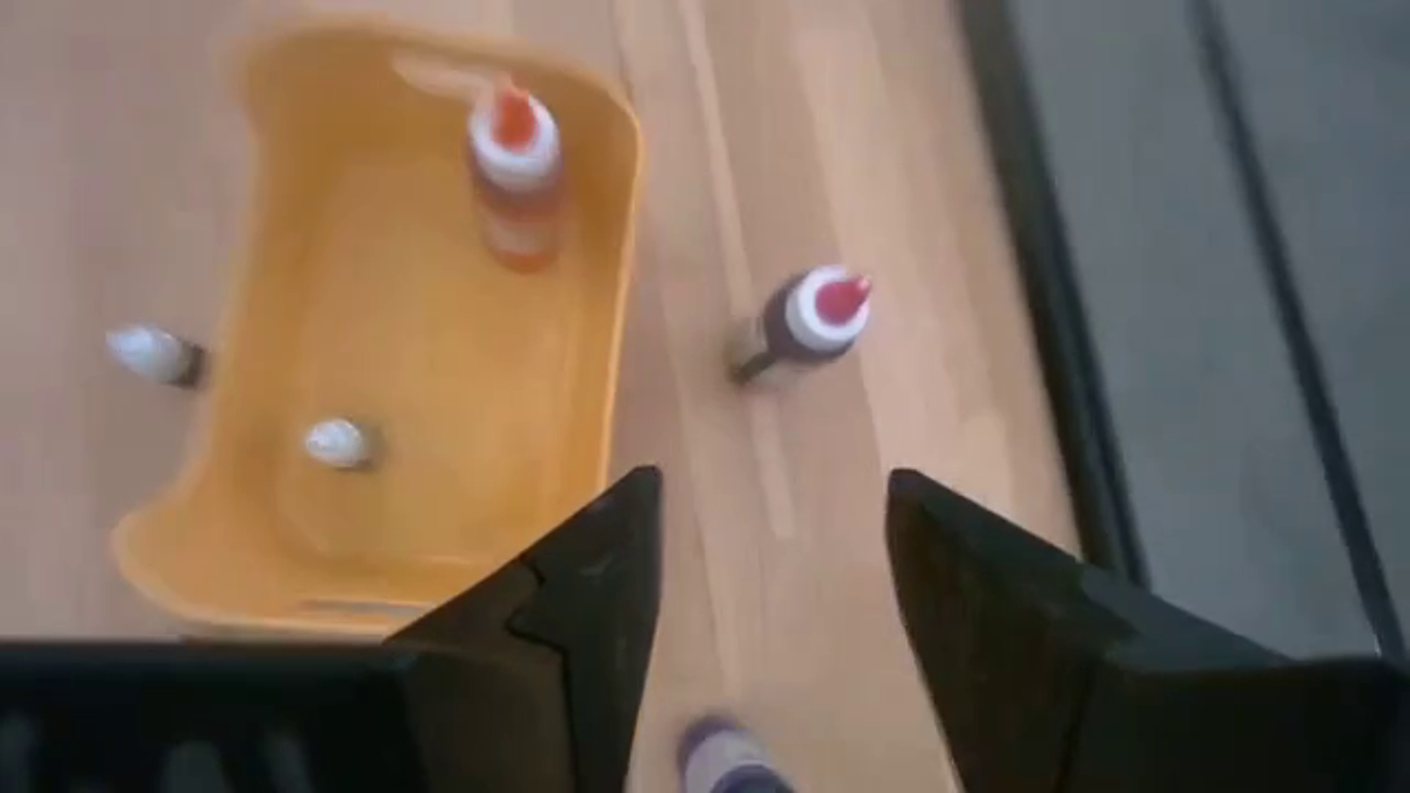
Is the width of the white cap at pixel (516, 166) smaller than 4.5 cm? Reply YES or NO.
YES
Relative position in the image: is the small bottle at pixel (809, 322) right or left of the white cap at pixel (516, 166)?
right
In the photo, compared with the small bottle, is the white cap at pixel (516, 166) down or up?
up
